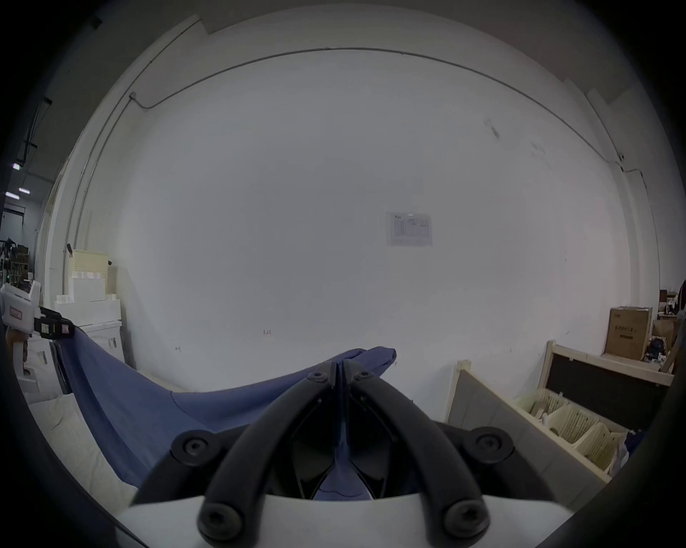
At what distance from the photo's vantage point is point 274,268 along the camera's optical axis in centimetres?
92.2

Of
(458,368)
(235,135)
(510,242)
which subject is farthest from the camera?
(235,135)

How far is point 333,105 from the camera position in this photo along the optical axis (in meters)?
0.954

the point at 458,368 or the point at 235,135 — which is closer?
the point at 458,368

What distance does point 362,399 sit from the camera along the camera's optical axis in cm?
7.2

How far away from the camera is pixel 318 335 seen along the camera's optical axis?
35.59 inches

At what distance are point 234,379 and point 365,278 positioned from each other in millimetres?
879

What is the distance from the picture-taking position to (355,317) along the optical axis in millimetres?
905

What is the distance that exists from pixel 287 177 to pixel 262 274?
0.507 m

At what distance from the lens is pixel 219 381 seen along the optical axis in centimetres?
89.6

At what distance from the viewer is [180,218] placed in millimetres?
947

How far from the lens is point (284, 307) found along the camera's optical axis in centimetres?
91.3

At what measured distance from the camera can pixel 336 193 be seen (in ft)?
3.054

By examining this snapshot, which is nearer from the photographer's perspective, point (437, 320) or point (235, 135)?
point (437, 320)

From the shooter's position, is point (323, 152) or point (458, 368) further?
point (323, 152)

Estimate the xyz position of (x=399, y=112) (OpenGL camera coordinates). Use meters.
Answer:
(0.340, 0.987, -0.946)

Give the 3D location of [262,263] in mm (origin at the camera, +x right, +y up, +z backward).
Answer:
(-391, 51, -924)

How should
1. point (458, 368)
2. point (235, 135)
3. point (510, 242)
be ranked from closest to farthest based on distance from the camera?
point (458, 368) → point (510, 242) → point (235, 135)

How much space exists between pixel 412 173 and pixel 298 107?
2.658 feet

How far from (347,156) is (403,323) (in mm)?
876

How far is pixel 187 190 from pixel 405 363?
1.594 metres

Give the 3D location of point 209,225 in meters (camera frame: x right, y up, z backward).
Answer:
(-0.735, 0.268, -0.939)

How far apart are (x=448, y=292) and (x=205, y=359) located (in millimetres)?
1345
